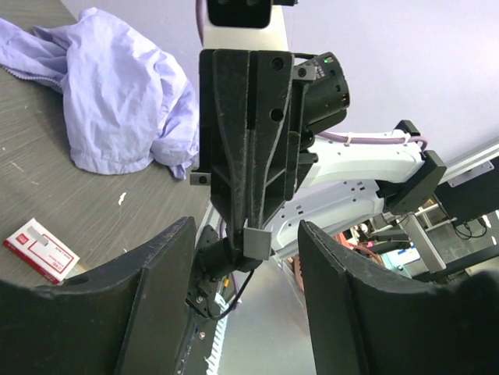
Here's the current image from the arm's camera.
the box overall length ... 68 mm
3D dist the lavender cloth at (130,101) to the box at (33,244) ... 244 mm
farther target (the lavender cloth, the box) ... the lavender cloth
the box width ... 38 mm
